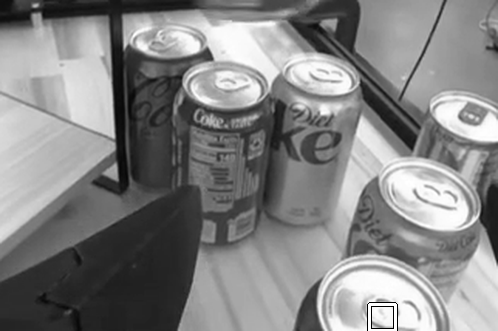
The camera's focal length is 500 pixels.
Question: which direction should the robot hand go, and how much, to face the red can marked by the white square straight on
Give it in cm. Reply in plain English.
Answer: In its own frame, the gripper should go toward the red can marked by the white square by 2.1 cm to the right and 8.8 cm down.

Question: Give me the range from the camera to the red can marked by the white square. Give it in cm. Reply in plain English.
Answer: The red can marked by the white square has a depth from the camera of 19.7 cm.

